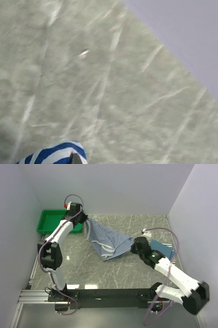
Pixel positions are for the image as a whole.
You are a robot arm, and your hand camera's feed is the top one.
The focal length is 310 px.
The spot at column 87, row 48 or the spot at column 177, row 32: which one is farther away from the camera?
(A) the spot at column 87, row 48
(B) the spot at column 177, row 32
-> (B) the spot at column 177, row 32
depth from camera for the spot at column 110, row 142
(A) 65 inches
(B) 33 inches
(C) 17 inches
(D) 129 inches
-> (C) 17 inches
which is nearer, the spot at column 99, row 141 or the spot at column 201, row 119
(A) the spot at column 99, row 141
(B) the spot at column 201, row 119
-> (A) the spot at column 99, row 141
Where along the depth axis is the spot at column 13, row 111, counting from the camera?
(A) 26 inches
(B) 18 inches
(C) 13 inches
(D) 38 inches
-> (C) 13 inches
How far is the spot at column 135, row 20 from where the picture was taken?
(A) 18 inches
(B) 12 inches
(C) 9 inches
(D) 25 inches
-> (A) 18 inches
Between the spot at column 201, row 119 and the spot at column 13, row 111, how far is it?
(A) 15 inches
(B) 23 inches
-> (A) 15 inches
